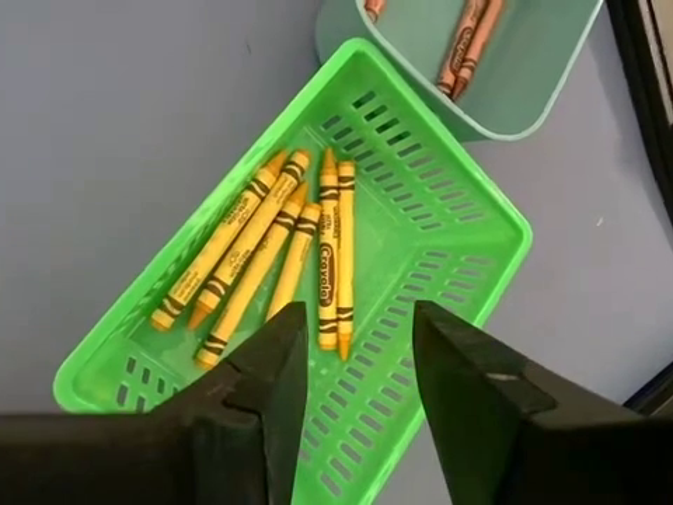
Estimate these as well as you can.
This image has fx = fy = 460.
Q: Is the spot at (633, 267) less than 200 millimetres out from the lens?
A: no
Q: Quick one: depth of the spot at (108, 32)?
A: The camera is 17.6 centimetres from the spot at (108, 32).
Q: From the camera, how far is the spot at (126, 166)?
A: The depth is 17.9 centimetres.
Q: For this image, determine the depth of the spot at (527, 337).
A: It's about 26.8 centimetres away.
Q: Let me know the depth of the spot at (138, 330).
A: Its depth is about 17.9 centimetres.
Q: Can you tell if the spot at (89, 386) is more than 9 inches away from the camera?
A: no
